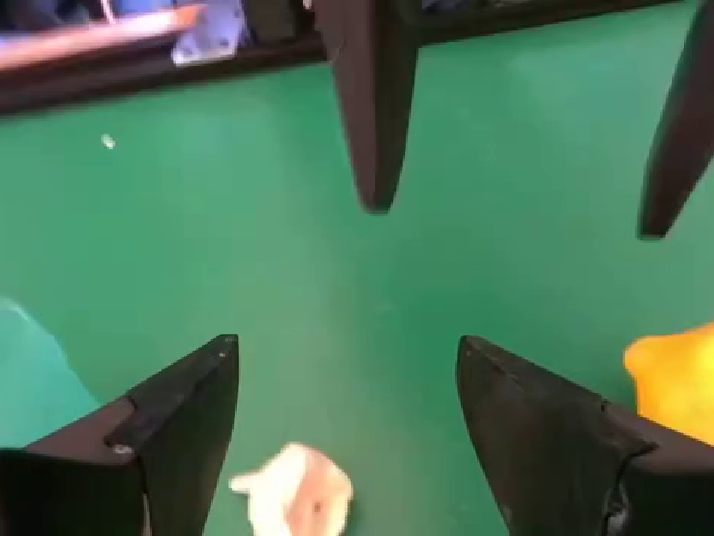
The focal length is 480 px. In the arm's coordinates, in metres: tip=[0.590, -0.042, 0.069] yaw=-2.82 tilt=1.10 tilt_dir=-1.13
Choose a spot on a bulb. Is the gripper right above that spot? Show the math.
Bulb: pixel (296, 492)
Going straight down, the gripper lands at: (384, 464)
Gap right in the image: about -0.027 m
Gap up in the image: about -0.010 m
Image right, in the arm's axes = (cos(yaw), sin(yaw)) = (cos(-2.82), sin(-2.82)) = (-0.949, -0.316)
Image up, in the arm's axes = (-sin(yaw), cos(yaw)) = (0.316, -0.949)
Move = gap right * image right + gap up * image up = -0.027 * (-0.949, -0.316) + (-0.010) * (0.316, -0.949) = (0.022, 0.018) m
New position = tip + move = (0.590, -0.042) + (0.022, 0.018) = (0.612, -0.024) m
Distance to move = sqrt(0.022^2 + 0.018^2) = 0.028 m
Lined up (within 0.02 m)? 0.028 >= 0.02, so no
